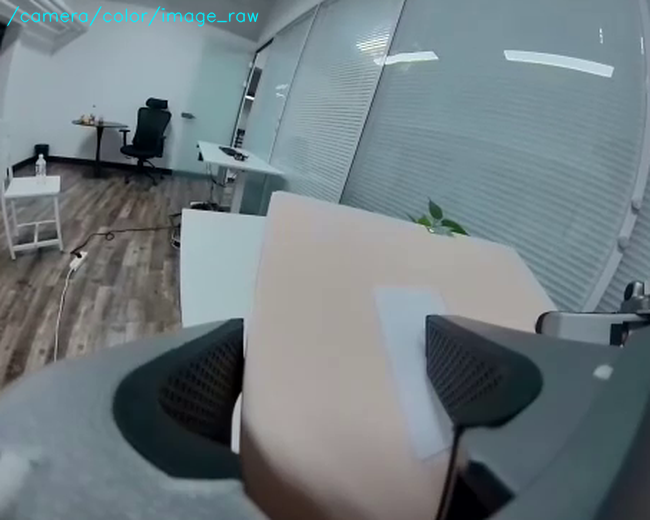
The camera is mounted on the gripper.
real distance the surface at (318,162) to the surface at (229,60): 322 cm.
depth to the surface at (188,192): 267 cm.
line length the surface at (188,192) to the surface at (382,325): 335 cm.
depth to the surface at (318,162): 125 cm.
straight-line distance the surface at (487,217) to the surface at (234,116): 397 cm.
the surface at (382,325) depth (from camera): 10 cm.
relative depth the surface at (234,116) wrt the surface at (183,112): 45 cm.
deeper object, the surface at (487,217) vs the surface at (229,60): The surface at (229,60).
